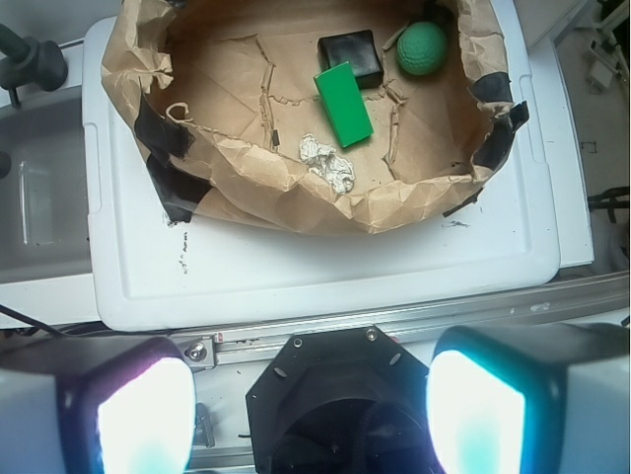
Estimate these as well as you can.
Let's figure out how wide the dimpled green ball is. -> Probably around 4.0 cm.
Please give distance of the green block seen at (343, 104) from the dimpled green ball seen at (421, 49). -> Best guess: 7.6 cm.
